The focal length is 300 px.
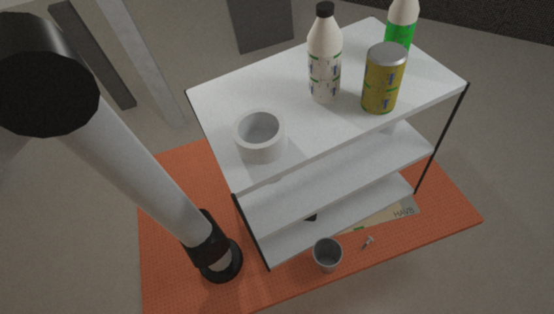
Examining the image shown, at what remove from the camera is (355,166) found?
78.0cm

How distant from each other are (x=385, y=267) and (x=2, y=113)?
1592 mm

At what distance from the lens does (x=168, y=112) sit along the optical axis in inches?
84.66

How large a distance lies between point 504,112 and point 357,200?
5.554ft

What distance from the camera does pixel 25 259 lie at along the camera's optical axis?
70.59 inches

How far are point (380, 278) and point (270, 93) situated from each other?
1234 mm

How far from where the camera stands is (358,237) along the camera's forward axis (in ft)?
2.978

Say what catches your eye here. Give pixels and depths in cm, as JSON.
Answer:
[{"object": "bottle", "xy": [325, 55], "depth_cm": 53.0}, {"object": "can", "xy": [383, 77], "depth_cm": 51.0}, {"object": "cup", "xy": [327, 254], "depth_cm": 87.7}]

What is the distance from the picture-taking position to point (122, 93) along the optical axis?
7.754 feet

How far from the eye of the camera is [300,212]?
28.45 inches

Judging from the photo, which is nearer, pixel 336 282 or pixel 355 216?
pixel 355 216

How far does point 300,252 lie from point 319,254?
0.195 feet

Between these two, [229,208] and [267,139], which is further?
[229,208]

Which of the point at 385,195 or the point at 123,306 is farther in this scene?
the point at 123,306

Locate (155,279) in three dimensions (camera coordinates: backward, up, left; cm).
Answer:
(-90.5, -36.6, 36.2)

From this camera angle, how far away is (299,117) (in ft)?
1.997

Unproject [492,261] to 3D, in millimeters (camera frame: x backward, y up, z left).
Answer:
(-1484, -510, -1054)

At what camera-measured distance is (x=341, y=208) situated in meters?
0.950
